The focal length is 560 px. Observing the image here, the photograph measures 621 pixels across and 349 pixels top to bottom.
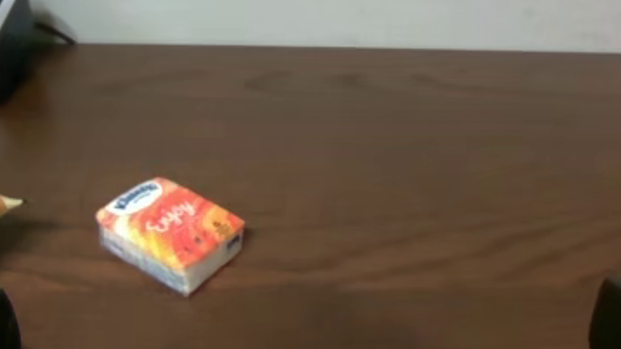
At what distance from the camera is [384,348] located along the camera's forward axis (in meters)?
0.291

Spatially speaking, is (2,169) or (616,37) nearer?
(2,169)

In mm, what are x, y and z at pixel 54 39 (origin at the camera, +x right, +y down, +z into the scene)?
(-272, -143, 579)

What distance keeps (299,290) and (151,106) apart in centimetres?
24.2

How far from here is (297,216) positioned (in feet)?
1.218

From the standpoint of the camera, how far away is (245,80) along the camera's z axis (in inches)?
20.78

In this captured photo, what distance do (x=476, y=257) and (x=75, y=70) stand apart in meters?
0.403

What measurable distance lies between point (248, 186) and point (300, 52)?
239 mm

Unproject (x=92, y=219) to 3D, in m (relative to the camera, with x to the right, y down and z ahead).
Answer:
(-0.139, 0.028, 0.358)

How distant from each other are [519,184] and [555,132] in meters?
0.097

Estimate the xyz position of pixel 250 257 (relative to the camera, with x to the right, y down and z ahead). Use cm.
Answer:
(-3.6, 4.9, 33.8)

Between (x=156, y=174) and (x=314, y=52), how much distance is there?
0.256 metres

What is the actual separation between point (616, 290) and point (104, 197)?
34.0 cm

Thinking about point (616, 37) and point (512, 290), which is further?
point (616, 37)

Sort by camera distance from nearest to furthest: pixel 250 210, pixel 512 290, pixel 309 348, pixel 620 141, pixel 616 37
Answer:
pixel 309 348, pixel 512 290, pixel 250 210, pixel 620 141, pixel 616 37

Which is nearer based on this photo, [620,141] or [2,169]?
[2,169]

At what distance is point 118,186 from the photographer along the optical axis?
1.268 feet

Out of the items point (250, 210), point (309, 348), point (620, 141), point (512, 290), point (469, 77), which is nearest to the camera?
point (309, 348)

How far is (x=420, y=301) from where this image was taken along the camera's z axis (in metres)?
0.318

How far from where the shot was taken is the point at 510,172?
428 mm

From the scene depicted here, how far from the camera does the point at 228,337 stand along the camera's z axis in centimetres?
29.0

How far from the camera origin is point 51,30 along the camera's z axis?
573 mm

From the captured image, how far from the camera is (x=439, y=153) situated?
44.3 centimetres
